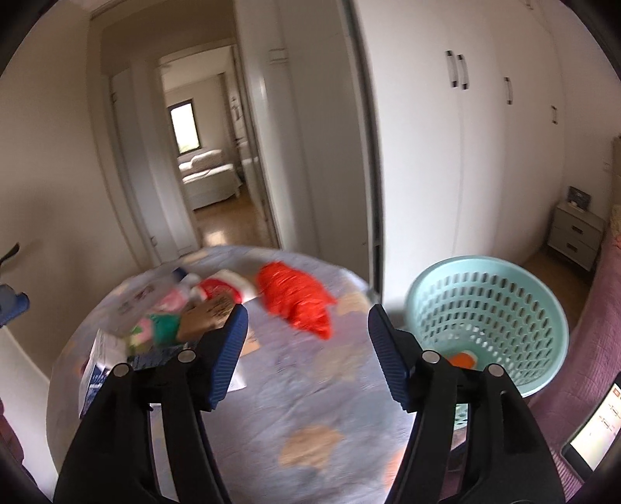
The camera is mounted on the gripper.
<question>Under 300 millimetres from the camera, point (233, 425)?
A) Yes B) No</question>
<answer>A</answer>
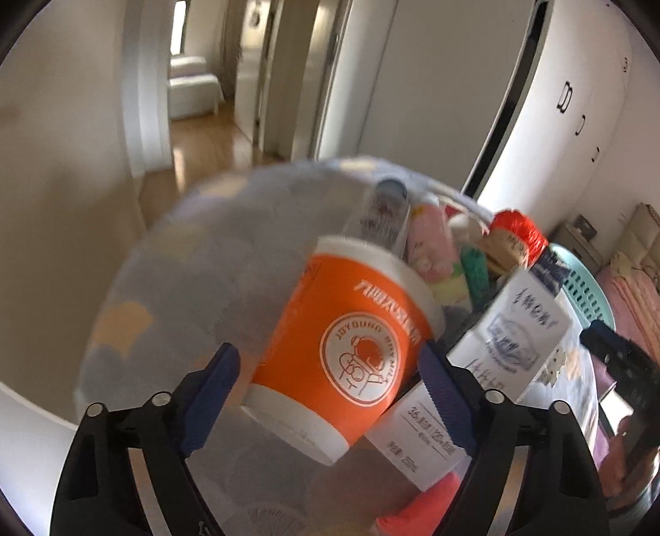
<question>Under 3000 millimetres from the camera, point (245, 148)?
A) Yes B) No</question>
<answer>A</answer>
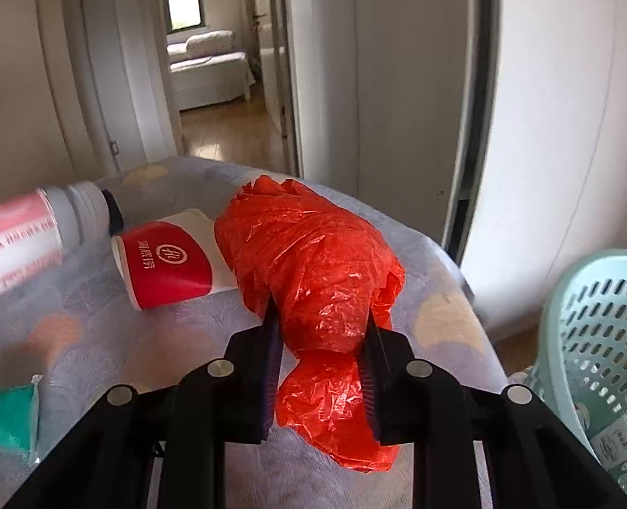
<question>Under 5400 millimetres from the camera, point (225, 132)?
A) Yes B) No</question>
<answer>A</answer>
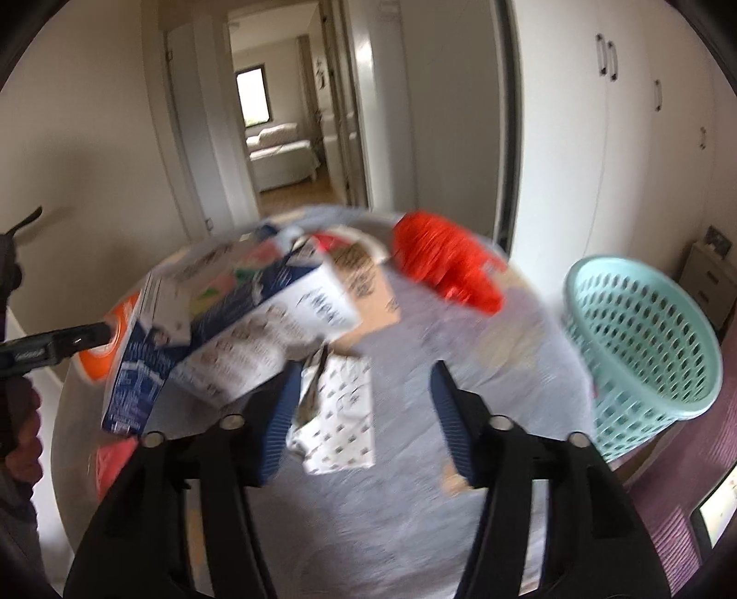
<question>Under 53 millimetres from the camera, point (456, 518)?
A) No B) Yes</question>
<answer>A</answer>
